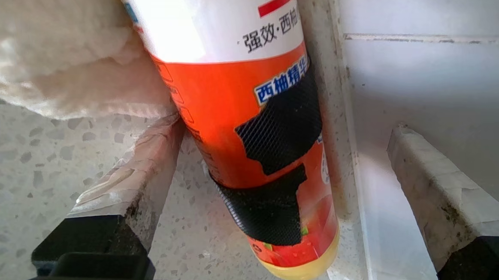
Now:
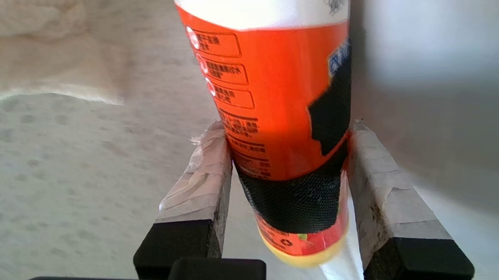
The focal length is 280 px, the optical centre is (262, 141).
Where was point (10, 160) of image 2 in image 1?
[67, 178]
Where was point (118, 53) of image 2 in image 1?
hidden
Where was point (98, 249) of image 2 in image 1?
hidden
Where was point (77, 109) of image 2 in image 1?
[135, 128]
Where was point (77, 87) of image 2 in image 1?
[140, 106]
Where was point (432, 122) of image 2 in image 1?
[498, 172]
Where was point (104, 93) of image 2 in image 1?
[162, 112]
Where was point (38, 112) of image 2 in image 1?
[99, 130]
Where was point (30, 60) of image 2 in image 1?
[103, 79]
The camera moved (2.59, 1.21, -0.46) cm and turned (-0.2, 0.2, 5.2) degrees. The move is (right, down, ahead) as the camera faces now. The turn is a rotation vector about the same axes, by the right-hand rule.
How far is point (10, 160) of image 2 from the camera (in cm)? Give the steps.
In image 1: (67, 178)
Lens distortion: small
Corrected for the turn = (67, 178) rotated by (0.2, -0.2, -5.2) degrees = (70, 195)
Parallax in x = 70 − 10 = 60 px
Pixels from centre = 70 − 262 = -192 px
Depth = (focal length × move right − pixels from centre × move ahead) / parallax = (280 × 2.59 − (-192) × (-0.46)) / 60 = (725.2 − 88.32) / 60 = 636.88 / 60 = 10.6 cm
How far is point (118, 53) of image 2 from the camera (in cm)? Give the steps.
In image 1: hidden, so can't triangulate
Estimated depth ≈ 12.1 cm
